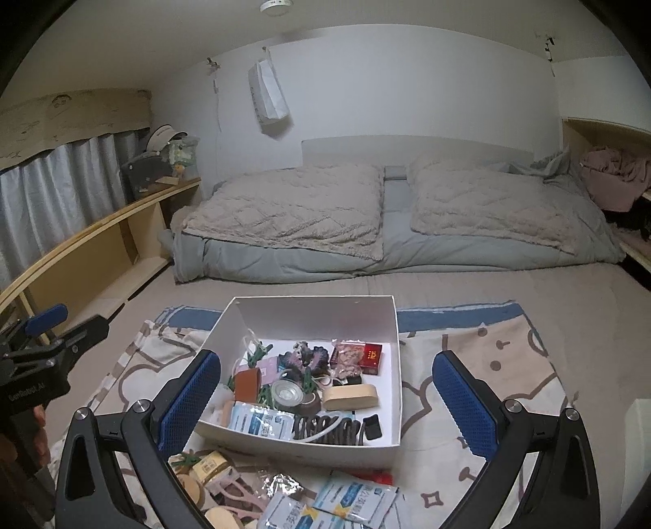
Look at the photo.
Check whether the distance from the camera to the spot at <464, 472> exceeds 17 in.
no
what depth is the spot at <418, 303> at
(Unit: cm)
61.2 cm
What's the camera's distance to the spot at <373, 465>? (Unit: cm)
25.6 cm
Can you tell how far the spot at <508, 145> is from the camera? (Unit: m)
0.848 m
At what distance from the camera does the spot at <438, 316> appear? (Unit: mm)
535 mm
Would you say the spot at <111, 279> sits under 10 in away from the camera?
no
